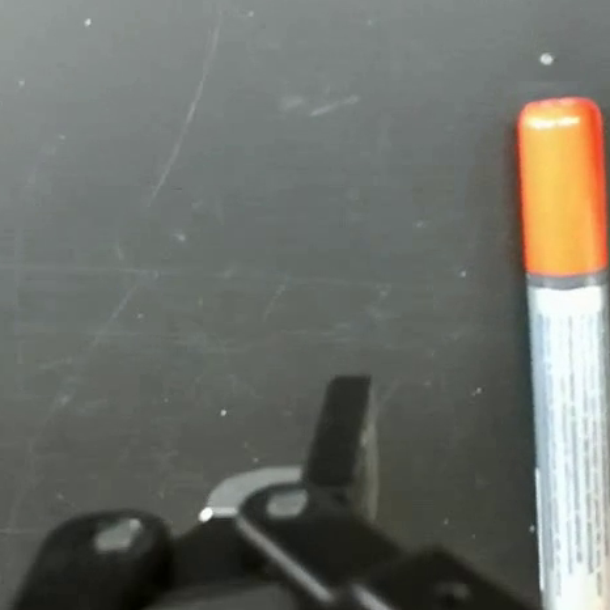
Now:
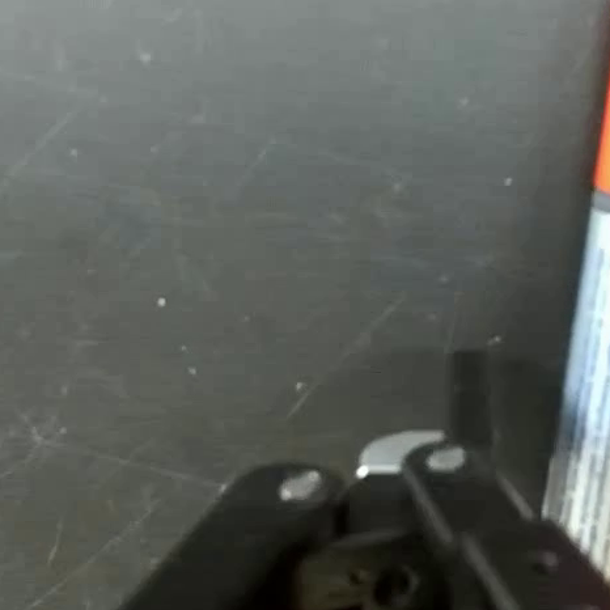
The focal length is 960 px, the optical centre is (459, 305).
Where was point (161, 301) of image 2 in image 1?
[223, 412]
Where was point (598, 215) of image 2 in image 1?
[533, 290]
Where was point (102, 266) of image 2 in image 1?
[174, 394]
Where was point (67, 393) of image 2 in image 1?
[162, 495]
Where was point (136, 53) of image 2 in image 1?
[175, 236]
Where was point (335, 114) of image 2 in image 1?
[328, 251]
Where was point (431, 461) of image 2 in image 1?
on the gripper
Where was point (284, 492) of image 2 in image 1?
on the gripper
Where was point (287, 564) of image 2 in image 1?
on the gripper
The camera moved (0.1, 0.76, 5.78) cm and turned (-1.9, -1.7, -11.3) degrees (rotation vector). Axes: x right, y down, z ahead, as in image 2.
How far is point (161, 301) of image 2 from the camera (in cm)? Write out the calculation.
Same point in image 1: (223, 412)
Lens distortion: small
With the camera's turn undone = (223, 412) rotated by (1.9, 1.7, 11.3) degrees = (240, 334)
Disparity in x = 240 − 161 = 79 px
Pixels from centre = 240 − 459 = -219 px
Depth = (focal length × move right − pixels from centre × move ahead) ÷ disparity = (960 × 0.1 − (-219) × 5.78) ÷ 79 = (96 − (-1265.82)) ÷ 79 = 1361.82 ÷ 79 = 17.2 cm
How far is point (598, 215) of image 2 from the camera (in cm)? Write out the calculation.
Same point in image 1: (533, 290)
Lens distortion: small
With the camera's turn undone = (533, 290) rotated by (1.9, 1.7, 11.3) degrees = (566, 276)
Disparity in y = 276 − 215 = 61 px
Pixels from centre = 276 − 305 = -29 px
Depth = (focal length × move down − pixels from centre × move ahead) ÷ disparity = (960 × 0.76 − (-29) × 5.78) ÷ 61 = (729.6 − (-167.62)) ÷ 61 = 897.22 ÷ 61 = 14.7 cm
